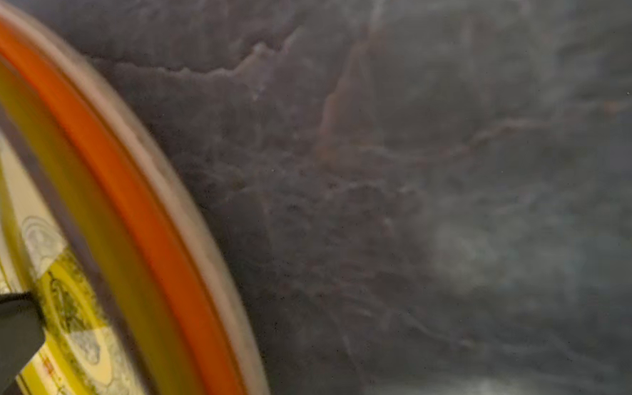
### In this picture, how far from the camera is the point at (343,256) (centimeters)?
8.3cm

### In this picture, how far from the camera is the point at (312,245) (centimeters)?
8.5cm

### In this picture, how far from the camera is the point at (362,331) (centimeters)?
8.6cm

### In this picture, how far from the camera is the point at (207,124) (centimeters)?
8.7cm

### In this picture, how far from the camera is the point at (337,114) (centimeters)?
7.4cm

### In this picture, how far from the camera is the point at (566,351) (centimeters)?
7.0cm

